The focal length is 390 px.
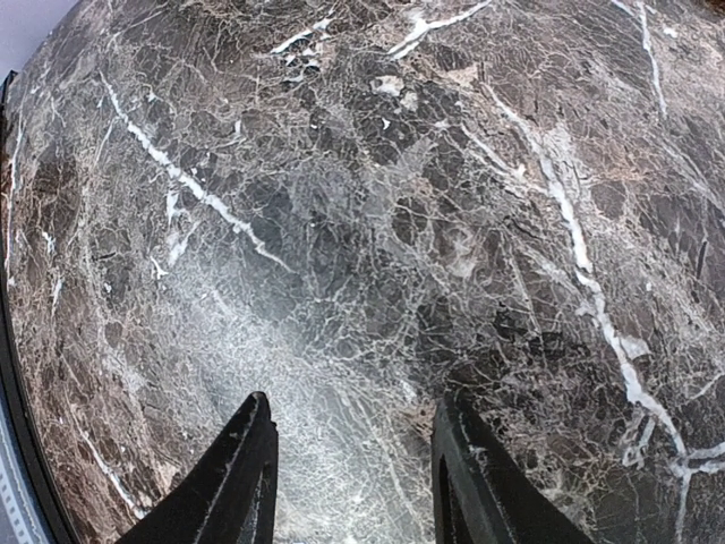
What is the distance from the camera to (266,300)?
0.548ft

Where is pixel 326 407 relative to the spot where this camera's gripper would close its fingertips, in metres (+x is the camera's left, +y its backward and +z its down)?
(0.011, -0.070, 0.024)

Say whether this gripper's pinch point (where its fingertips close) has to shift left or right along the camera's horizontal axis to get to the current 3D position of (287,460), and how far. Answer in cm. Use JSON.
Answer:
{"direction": "left", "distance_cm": 2.8}

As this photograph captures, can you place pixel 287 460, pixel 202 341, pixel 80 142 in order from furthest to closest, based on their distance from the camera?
1. pixel 80 142
2. pixel 202 341
3. pixel 287 460

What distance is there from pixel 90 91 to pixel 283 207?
25.2 centimetres

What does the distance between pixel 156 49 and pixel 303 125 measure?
0.171 m

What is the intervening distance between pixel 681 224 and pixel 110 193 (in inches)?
12.28

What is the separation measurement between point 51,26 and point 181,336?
55.0cm

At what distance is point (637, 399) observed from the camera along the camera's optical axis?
0.375 feet

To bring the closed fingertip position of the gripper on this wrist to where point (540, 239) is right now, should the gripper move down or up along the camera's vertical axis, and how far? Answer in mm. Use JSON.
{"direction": "up", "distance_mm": 43}

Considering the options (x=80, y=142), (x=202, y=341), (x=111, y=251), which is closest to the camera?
(x=202, y=341)

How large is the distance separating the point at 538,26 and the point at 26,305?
392 millimetres

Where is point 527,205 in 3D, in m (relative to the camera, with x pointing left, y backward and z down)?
(-0.070, -0.141, -0.027)

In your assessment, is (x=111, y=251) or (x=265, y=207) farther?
(x=111, y=251)

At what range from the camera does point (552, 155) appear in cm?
14.1

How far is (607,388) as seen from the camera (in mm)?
119

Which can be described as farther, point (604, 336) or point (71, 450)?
point (71, 450)

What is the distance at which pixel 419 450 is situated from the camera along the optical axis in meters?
0.136

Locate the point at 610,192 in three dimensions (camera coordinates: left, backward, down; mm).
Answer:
(-105, -131, -33)

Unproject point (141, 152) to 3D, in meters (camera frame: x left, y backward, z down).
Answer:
(0.134, -0.215, -0.077)

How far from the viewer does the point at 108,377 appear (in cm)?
19.1

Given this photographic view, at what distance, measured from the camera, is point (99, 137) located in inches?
9.36

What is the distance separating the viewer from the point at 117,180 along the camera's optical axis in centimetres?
21.8

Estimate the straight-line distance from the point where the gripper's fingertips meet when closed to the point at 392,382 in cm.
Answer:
6.7

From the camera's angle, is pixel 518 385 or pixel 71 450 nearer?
pixel 518 385

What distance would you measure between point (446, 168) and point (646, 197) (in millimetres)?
87

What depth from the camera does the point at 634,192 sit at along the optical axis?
0.128 meters
